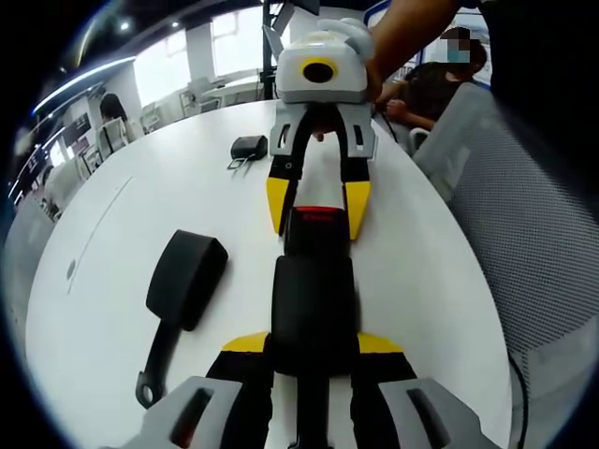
> Depth estimate for the point at 467,249, please. Round it.
The point at 467,249 sits about 17 centimetres away.
> Depth estimate for the point at 241,115, please. Round it.
The point at 241,115 sits about 45 centimetres away.
> Depth estimate for the point at 281,226, please. Round it.
The point at 281,226 sits about 17 centimetres away.
> Depth estimate for the point at 440,155, please. Round it.
The point at 440,155 sits about 25 centimetres away.
> Depth estimate for the point at 399,201, please. Round it.
The point at 399,201 sits about 21 centimetres away.
